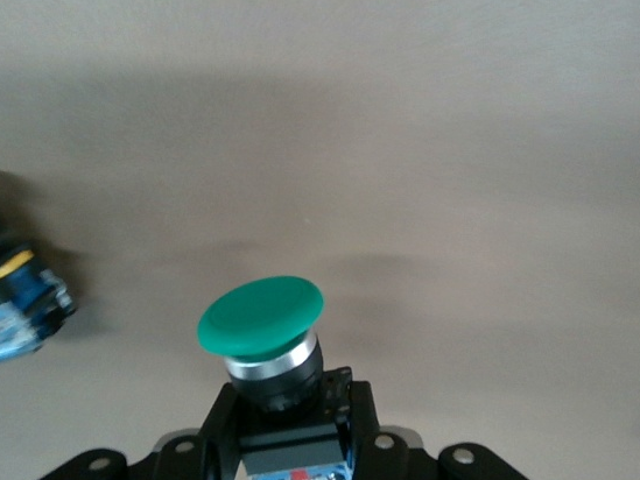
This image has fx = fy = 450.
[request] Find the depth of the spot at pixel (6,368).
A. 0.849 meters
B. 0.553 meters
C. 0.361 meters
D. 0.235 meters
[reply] D. 0.235 meters
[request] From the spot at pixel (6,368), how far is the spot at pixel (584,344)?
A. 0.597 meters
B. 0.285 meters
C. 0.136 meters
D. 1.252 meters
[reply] B. 0.285 meters
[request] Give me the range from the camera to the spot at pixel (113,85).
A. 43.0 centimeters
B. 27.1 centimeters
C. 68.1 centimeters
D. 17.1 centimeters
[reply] D. 17.1 centimeters
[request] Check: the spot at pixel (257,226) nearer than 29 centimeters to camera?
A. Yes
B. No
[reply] A. Yes
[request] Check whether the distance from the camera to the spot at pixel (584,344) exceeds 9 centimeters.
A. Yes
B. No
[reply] A. Yes
